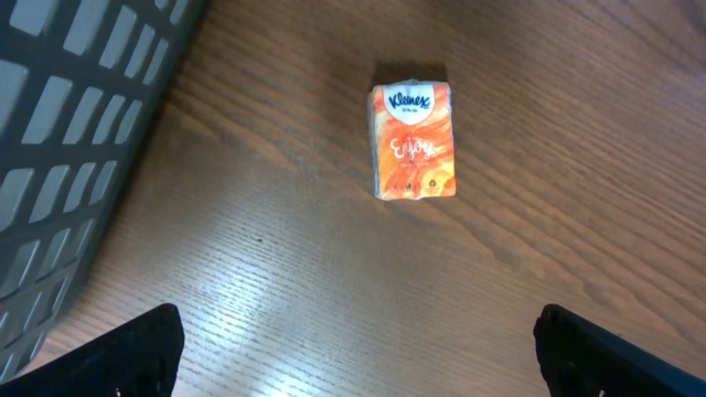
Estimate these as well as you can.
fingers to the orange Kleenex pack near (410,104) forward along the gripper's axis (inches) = 6.4
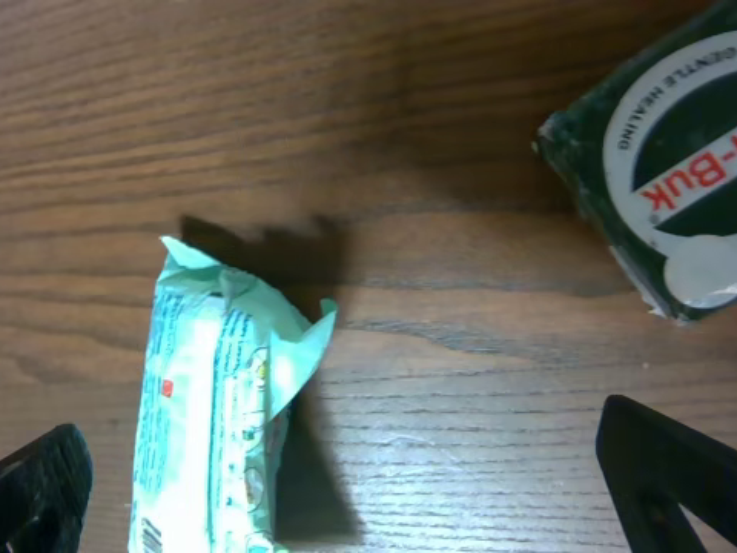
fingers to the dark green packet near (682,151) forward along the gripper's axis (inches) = 2.0
